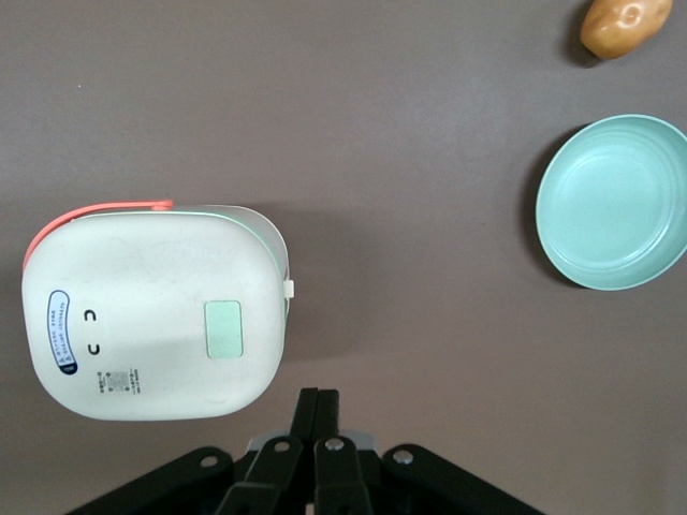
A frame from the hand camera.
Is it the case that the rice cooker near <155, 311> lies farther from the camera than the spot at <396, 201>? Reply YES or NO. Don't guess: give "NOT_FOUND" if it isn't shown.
NO

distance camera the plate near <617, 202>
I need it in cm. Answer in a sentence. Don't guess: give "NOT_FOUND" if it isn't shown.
The z-distance from the camera to the plate near <617, 202> is 48.1 cm.

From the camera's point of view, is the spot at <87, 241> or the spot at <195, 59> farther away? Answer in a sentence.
Looking at the spot at <195, 59> and the spot at <87, 241>, the one further back is the spot at <195, 59>.

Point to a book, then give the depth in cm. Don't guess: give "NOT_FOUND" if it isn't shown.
NOT_FOUND

